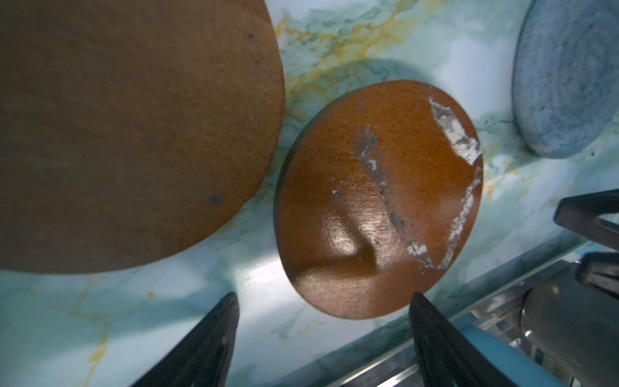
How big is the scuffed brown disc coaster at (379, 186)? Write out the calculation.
True span ≈ 10.5 cm
Edges: (321, 310), (432, 86)
Apparent span = sqrt((432 - 321)^2 + (310 - 86)^2) = 250 px
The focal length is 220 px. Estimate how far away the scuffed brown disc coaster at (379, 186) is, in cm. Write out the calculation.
Depth = focal length * true span / apparent span = 220 * 10.5 / 250 = 9.2 cm
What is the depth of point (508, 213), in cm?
14.9
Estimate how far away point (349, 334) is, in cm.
12.9
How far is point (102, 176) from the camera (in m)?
0.063
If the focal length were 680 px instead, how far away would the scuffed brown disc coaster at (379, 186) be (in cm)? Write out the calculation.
Depth = focal length * true span / apparent span = 680 * 10.5 / 250 = 28.6 cm
